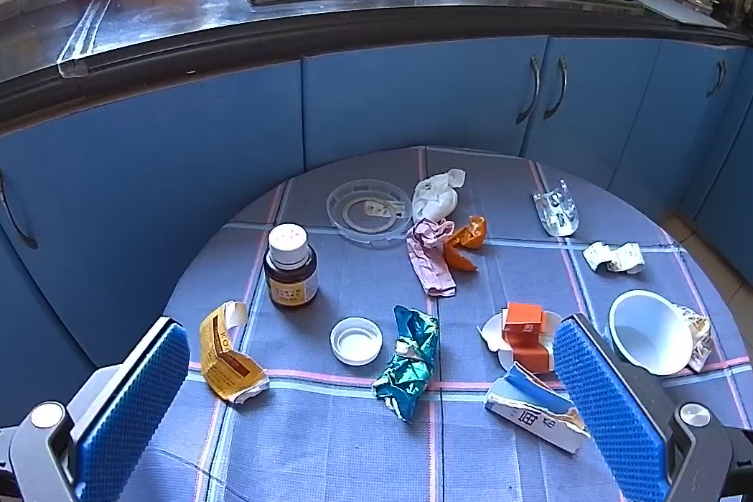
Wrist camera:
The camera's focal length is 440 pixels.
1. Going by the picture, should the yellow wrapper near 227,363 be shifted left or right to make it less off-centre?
right
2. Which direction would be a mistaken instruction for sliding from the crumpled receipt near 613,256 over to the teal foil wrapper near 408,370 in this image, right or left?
right
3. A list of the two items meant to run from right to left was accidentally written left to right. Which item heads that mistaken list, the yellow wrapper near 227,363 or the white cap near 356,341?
the yellow wrapper
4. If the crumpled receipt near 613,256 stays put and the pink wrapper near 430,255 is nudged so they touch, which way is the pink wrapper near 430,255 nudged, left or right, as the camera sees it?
right
